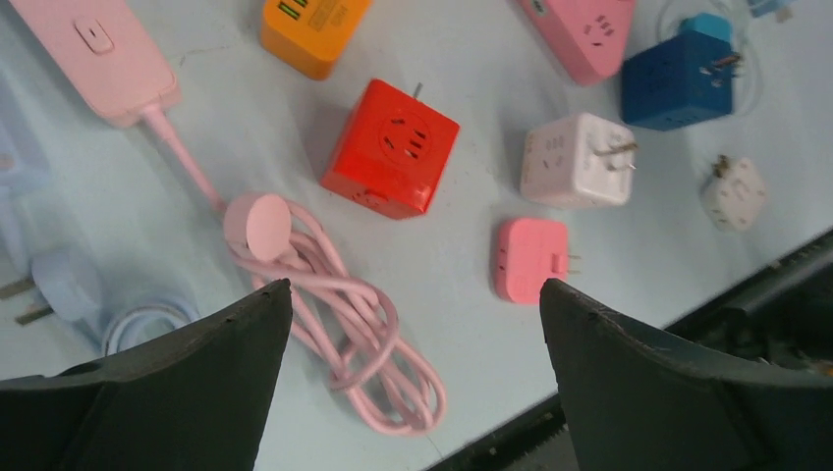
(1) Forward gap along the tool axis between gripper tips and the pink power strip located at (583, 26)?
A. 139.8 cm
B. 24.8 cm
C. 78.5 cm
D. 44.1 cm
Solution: B
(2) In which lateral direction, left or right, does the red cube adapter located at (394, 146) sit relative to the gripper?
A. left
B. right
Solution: A
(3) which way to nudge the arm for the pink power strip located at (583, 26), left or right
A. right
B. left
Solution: A
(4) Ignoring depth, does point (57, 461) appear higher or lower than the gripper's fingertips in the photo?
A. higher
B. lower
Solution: B
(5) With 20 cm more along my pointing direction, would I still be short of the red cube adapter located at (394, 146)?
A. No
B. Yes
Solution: A
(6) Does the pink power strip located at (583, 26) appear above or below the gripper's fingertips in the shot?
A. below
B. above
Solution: B
